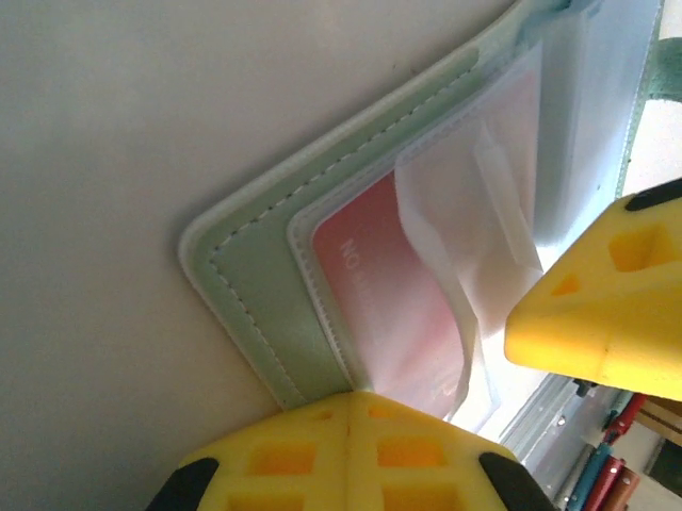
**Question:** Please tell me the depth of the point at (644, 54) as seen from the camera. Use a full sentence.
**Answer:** From where the picture was taken, the point at (644, 54) is about 12.6 cm away.

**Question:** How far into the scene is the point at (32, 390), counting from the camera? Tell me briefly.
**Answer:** The point at (32, 390) sits 4.5 cm from the camera.

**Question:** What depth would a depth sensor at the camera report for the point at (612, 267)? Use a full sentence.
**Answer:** The camera is separated from the point at (612, 267) by 8.4 cm.

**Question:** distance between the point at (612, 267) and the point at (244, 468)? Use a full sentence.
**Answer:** The point at (244, 468) lies at a distance from the point at (612, 267) of about 7.8 cm.

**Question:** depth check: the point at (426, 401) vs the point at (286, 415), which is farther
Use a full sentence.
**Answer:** Of the point at (426, 401) and the point at (286, 415), the one with the larger depth is the point at (426, 401).

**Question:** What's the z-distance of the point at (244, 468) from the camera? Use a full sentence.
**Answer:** Seen from the camera, the point at (244, 468) lies at a depth of 6.0 cm.

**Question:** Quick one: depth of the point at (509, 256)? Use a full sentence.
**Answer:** In this image, the depth of the point at (509, 256) is roughly 10.3 cm.

